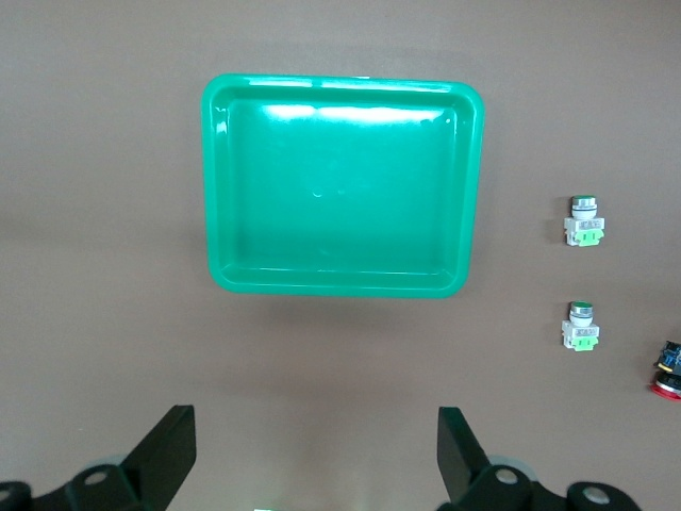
1. Measure how much further back the spot at pixel 361,457 is relative to the spot at pixel 408,153. Reply in plain English.
The distance from the camera to the spot at pixel 361,457 minus the distance to the spot at pixel 408,153 comes out to 0.128 meters.
2. Say the depth of the spot at pixel 4,201. Reply in plain English.
The distance from the camera to the spot at pixel 4,201 is 0.529 meters.
3. Please compute the straight-line distance between the spot at pixel 408,153 and the spot at pixel 217,213. Reply in plain English.
A straight line from the spot at pixel 408,153 to the spot at pixel 217,213 would be 0.247 meters long.
4. Between the spot at pixel 116,355 and the spot at pixel 217,213, which is nearer the lens? Reply in plain English.
Depth-wise, of the spot at pixel 217,213 and the spot at pixel 116,355, the nearer is the spot at pixel 217,213.
